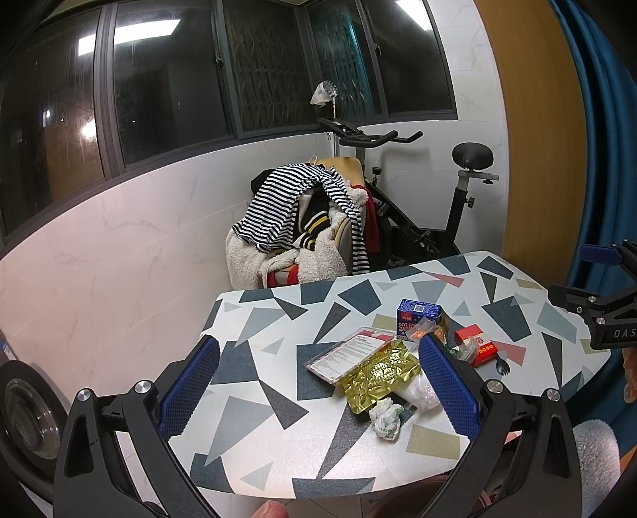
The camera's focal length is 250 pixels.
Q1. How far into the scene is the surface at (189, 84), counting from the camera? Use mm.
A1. The depth is 961 mm.

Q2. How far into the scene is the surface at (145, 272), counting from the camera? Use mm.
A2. The depth is 901 mm.

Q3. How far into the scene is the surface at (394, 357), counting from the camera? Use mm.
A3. The depth is 369 mm.

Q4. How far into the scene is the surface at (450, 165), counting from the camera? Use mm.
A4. The depth is 1163 mm.

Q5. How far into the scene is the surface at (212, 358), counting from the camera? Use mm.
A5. The depth is 102 mm.

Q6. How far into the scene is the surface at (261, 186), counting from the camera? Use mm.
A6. The depth is 1105 mm.

